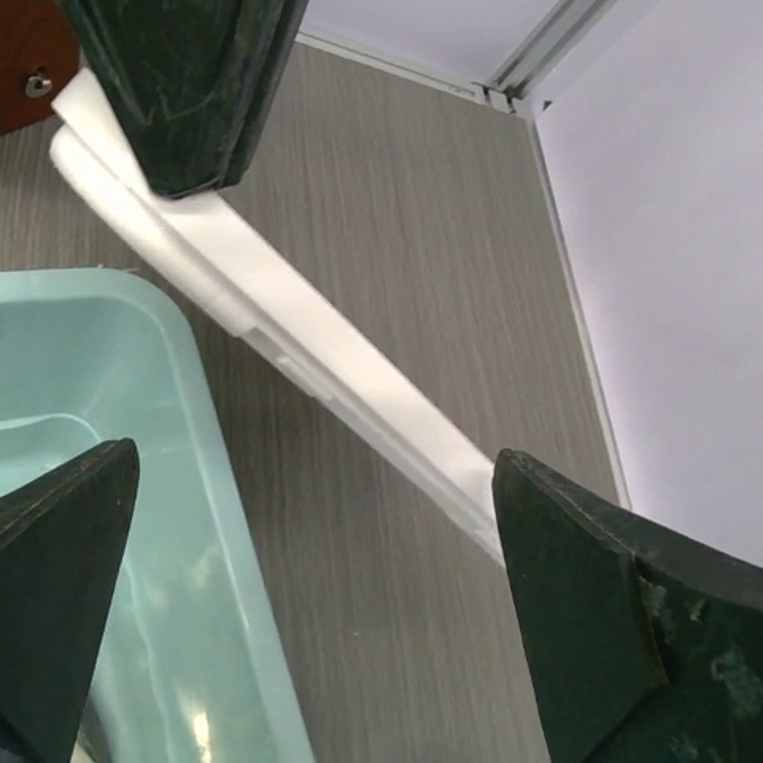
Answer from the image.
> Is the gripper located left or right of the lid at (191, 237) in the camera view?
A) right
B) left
A
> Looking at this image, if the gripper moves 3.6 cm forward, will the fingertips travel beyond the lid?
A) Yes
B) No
A
